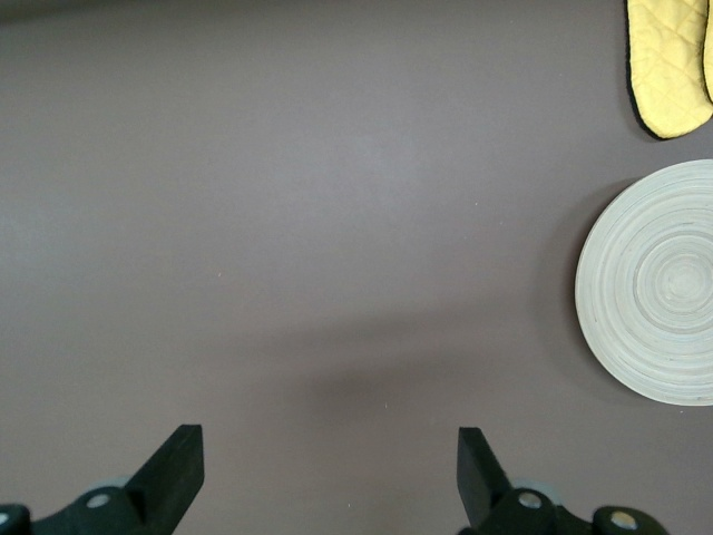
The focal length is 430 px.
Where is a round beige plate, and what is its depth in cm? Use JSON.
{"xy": [644, 272], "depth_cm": 53.2}
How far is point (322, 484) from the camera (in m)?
0.587
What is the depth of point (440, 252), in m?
0.552
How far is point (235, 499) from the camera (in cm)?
59.4
